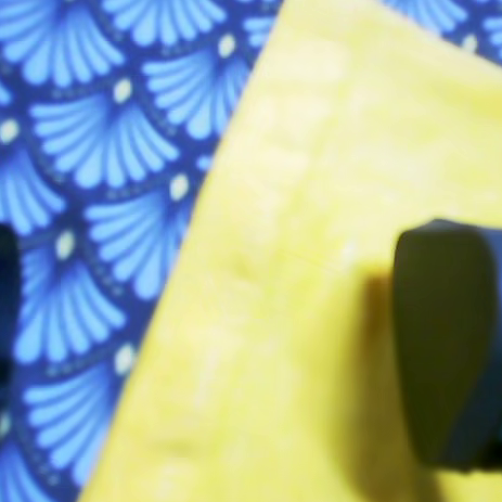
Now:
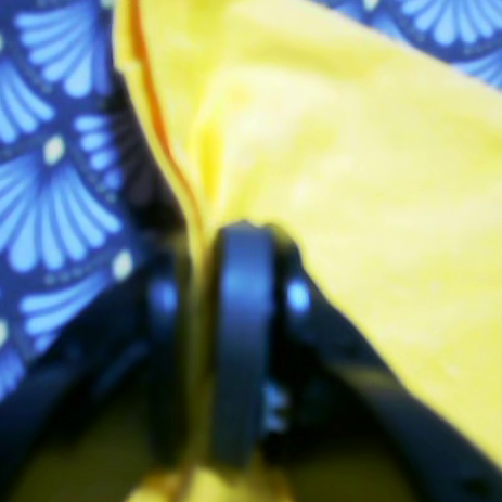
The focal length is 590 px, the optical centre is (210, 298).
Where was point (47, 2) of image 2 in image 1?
[170, 51]
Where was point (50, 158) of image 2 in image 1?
[175, 195]
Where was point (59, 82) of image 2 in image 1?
[182, 125]
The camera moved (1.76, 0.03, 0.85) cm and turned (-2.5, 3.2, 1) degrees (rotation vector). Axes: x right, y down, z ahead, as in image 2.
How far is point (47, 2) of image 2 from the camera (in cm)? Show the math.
Match in image 1: (170, 51)
Lens distortion: small
With the camera's turn undone = (170, 51) rotated by (2.5, -3.2, -1) degrees = (131, 20)
Parallax in x = 131 - 47 = 84 px
Pixels from centre = 131 - 210 = -79 px
Depth = (focal length · move right - pixels from centre · move ahead) / parallax = (590 · 1.76 - (-79) · 0.85) / 84 = (1038.4 - (-67.15)) / 84 = 1105.55 / 84 = 13.2 cm
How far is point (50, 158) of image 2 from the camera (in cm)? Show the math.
Match in image 1: (175, 195)
Lens distortion: small
With the camera's turn undone = (175, 195) rotated by (2.5, -3.2, -1) degrees = (139, 169)
Parallax in x = 139 - 50 = 89 px
Pixels from centre = 139 - 210 = -71 px
Depth = (focal length · move right - pixels from centre · move ahead) / parallax = (590 · 1.76 - (-71) · 0.85) / 89 = (1038.4 - (-60.35)) / 89 = 1098.75 / 89 = 12.3 cm
